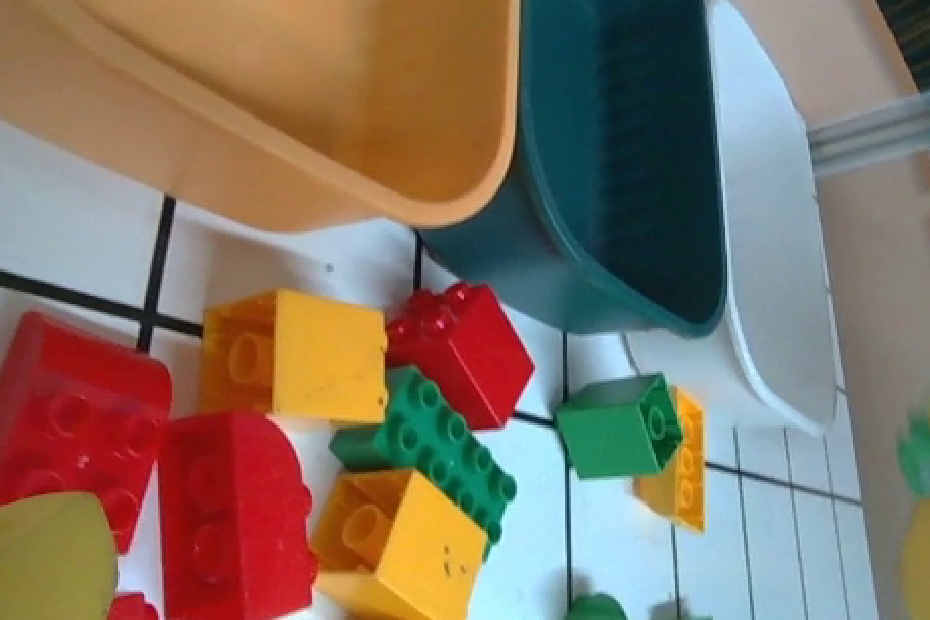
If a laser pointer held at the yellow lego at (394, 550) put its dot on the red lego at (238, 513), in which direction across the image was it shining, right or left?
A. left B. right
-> A. left
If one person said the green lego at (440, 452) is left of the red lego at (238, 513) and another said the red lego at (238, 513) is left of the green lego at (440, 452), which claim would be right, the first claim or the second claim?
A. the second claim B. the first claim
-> A. the second claim
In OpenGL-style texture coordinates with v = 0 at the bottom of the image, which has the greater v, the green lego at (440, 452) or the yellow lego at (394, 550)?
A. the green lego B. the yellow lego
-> A. the green lego
